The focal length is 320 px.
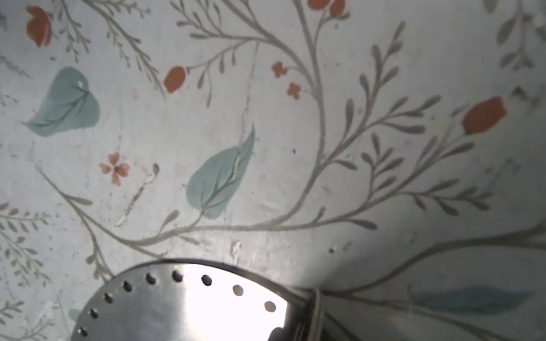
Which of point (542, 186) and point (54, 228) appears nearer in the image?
point (542, 186)

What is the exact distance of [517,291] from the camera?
0.08m

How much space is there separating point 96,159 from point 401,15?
105mm

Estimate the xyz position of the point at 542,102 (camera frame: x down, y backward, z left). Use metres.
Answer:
(-0.015, -0.067, -0.062)

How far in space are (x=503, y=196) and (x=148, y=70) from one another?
104mm

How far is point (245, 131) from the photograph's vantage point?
9.3 cm

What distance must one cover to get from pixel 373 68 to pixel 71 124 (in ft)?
0.33

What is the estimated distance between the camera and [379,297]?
90 mm

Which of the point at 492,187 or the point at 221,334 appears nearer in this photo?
the point at 492,187

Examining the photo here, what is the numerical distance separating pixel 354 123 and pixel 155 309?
3.70 inches

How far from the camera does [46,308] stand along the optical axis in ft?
0.46

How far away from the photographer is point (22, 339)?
15.1 centimetres

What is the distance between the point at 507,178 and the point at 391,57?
0.04 meters

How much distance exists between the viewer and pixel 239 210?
0.327ft

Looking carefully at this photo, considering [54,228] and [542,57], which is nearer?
[542,57]

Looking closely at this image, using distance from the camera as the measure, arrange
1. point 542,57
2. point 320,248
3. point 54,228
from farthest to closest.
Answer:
point 54,228
point 320,248
point 542,57

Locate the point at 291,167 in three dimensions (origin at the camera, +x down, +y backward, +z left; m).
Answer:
(-0.001, -0.091, -0.006)

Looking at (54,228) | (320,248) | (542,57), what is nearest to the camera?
(542,57)

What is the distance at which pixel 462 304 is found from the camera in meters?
0.08

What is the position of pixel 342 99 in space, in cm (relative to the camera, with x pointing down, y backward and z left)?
(-1.8, -8.2, -1.8)

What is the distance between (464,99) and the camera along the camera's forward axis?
7.2cm

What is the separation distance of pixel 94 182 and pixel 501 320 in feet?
0.43

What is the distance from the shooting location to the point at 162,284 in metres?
0.12
